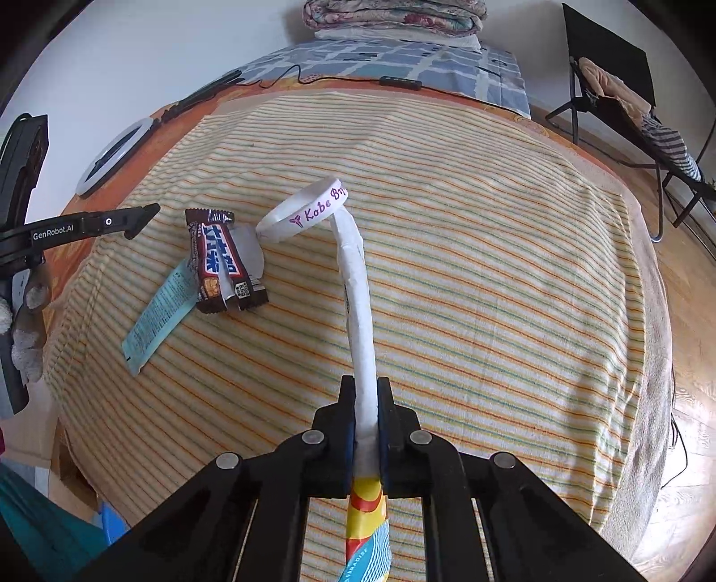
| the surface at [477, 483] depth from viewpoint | 6.1cm |
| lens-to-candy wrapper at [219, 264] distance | 15.2cm |
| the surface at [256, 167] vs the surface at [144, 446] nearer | the surface at [144, 446] |
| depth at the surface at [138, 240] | 19.9cm |
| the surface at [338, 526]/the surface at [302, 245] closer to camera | the surface at [338, 526] |
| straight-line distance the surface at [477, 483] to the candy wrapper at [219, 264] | 16.8cm |
